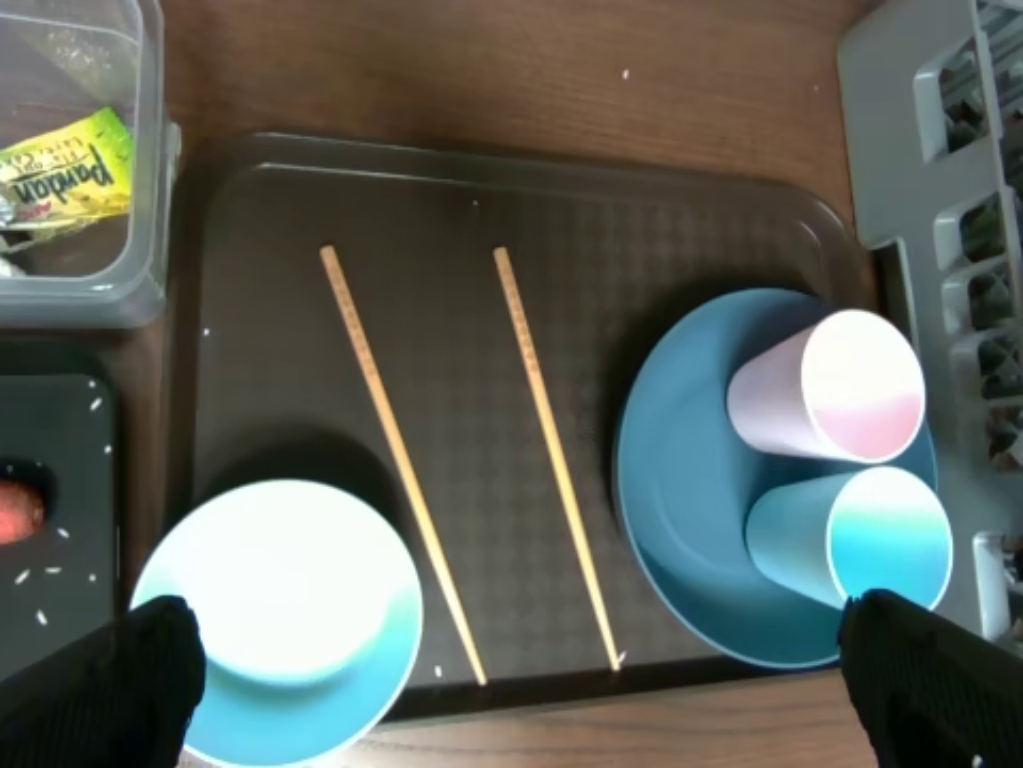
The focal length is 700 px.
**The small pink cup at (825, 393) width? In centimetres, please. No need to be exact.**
7 cm

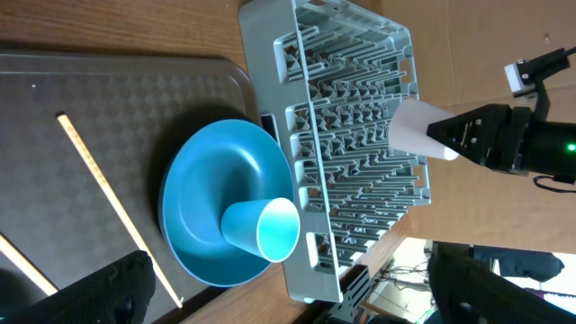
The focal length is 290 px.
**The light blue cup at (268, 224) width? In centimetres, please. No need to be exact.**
6 cm

